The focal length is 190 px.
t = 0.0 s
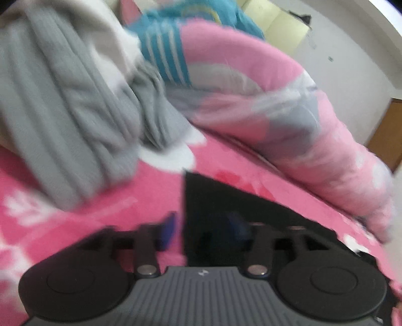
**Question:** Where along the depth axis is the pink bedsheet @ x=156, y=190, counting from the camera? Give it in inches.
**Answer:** 7.4

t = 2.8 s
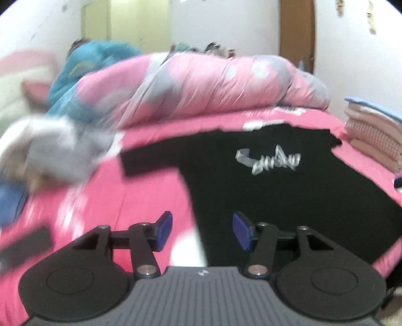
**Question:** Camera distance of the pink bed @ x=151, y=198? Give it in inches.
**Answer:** 13.2

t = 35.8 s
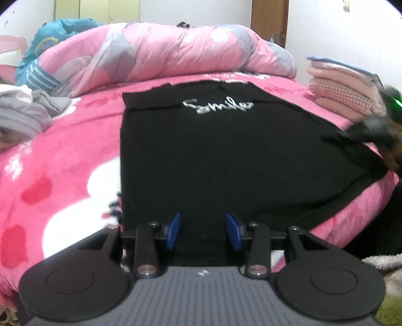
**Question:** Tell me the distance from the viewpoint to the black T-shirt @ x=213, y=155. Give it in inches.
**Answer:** 9.8

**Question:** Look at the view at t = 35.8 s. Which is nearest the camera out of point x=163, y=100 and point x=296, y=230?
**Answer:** point x=296, y=230

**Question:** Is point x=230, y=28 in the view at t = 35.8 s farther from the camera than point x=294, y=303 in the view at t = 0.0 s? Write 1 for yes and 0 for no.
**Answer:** 1

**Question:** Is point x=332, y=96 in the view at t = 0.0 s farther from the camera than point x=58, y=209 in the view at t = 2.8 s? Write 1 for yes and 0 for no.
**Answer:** 1

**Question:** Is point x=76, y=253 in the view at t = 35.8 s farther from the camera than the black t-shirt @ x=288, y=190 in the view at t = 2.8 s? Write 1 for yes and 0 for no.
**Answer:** 0

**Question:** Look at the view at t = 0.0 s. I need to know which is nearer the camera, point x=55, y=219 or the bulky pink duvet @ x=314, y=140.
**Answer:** point x=55, y=219

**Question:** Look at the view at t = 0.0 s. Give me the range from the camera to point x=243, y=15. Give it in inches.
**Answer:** 17.8

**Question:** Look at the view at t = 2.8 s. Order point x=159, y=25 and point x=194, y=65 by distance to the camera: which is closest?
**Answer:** point x=194, y=65

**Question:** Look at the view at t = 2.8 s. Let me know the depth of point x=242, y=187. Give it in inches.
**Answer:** 14.1

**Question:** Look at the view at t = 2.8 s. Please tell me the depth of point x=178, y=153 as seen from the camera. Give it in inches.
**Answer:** 18.7

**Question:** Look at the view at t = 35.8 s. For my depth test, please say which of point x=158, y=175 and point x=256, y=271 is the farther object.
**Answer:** point x=158, y=175

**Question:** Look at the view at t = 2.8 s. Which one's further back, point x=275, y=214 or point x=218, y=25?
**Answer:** point x=218, y=25

